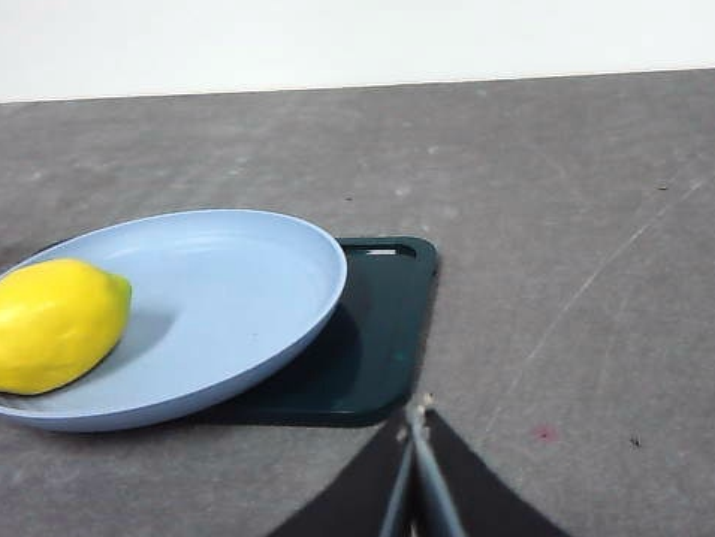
Find the real distance, not the image one, between the spot at column 584, row 3 and the spot at column 211, row 132. Use a full sentence.
The 3D distance between the spot at column 584, row 3 and the spot at column 211, row 132 comes to 0.392 m.
how far the spot at column 166, row 120 from the spot at column 217, row 120
Use a full sentence.
The segment joining the spot at column 166, row 120 and the spot at column 217, row 120 has a length of 0.058 m.
Depth reading at the spot at column 594, row 234? Use a full sentence.
Measured from the camera, the spot at column 594, row 234 is 0.420 m away.
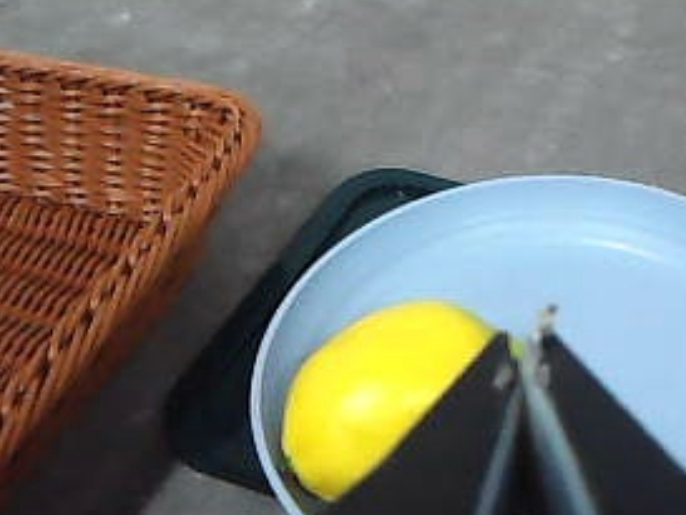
Find the real distance, not the image one, between the spot at column 76, row 164 and the spot at column 224, row 151. Use a full sentence.
The 3D distance between the spot at column 76, row 164 and the spot at column 224, row 151 comes to 0.094 m.
how far the spot at column 327, row 141 from the spot at column 300, row 413
Use a full sentence.
The segment joining the spot at column 327, row 141 and the spot at column 300, row 413 has a length of 0.212 m.
Depth reading at the spot at column 224, row 151? Use a full sentence.
Measured from the camera, the spot at column 224, row 151 is 0.439 m away.
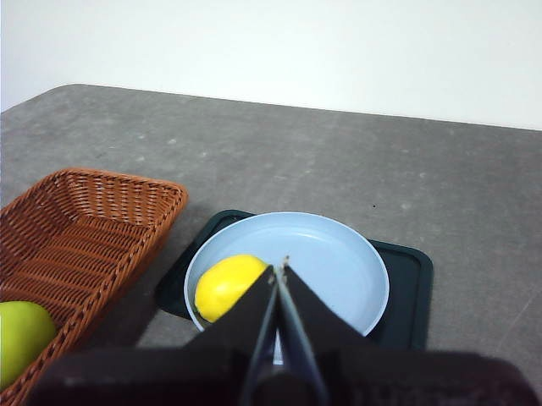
Find the real distance, not the image one, between the spot at column 521, row 241 and the spot at column 159, row 277. Use a full sentence.
The 3D distance between the spot at column 521, row 241 and the spot at column 159, row 277 comes to 0.413 m.
how far the spot at column 201, row 25 from the spot at column 507, row 203
Use a full sentence.
The segment joining the spot at column 201, row 25 and the spot at column 507, row 203 has a length of 0.624 m.
Depth reading at the spot at column 217, row 252? Use a full sentence.
Measured from the camera, the spot at column 217, row 252 is 0.420 m away.
